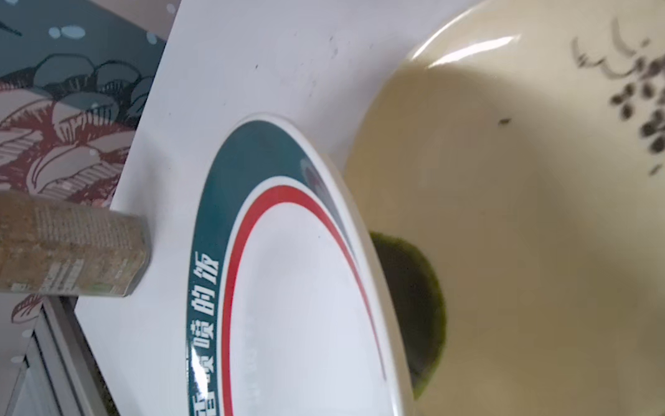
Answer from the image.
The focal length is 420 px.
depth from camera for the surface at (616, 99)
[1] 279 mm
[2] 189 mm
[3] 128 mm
[3]
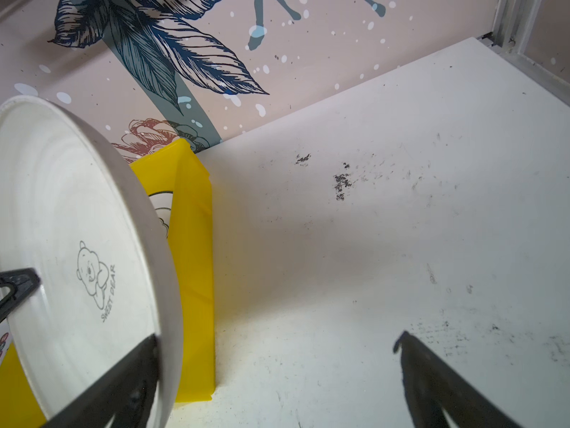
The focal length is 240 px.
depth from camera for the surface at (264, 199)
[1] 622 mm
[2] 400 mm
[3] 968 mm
[2]
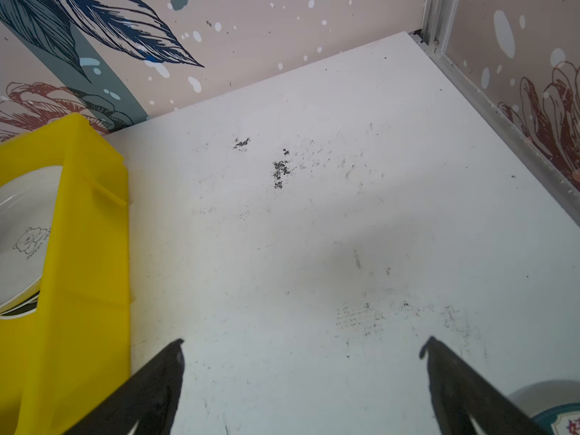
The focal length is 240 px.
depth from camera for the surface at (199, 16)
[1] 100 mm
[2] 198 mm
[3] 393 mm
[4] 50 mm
[3]
